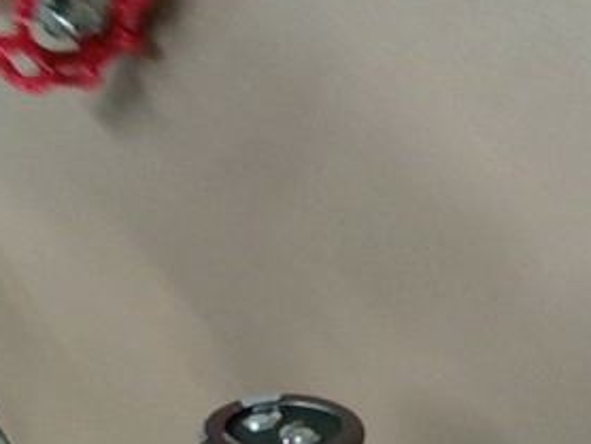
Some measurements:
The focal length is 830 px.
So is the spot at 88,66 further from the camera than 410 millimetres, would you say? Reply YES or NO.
NO

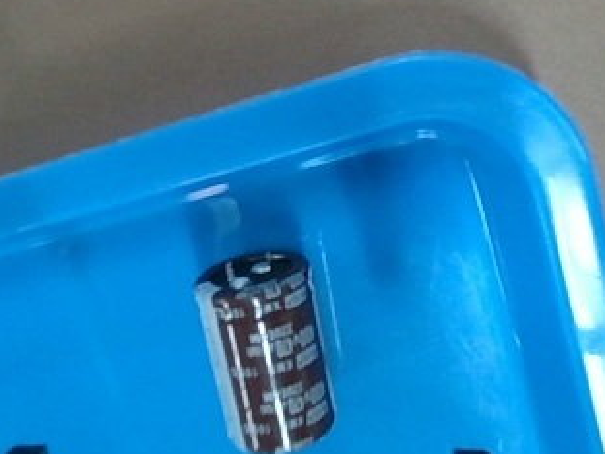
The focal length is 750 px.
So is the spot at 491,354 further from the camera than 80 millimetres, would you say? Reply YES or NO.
YES

